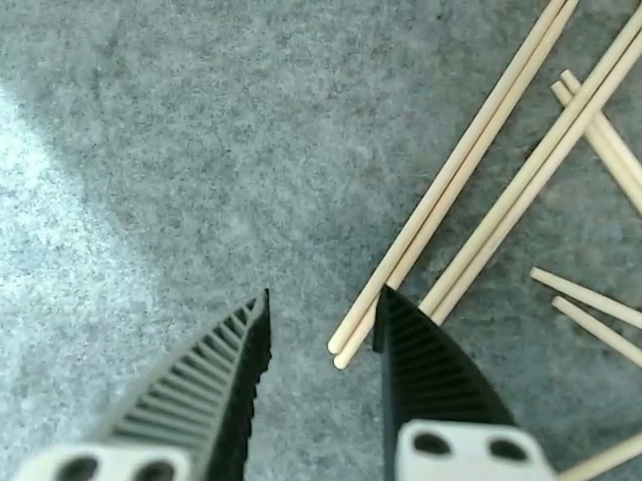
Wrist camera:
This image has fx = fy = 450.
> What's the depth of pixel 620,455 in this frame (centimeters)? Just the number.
16.8
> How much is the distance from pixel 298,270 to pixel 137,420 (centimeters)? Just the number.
10.5
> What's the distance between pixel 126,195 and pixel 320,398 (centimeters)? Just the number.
11.6
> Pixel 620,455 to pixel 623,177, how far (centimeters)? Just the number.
10.4
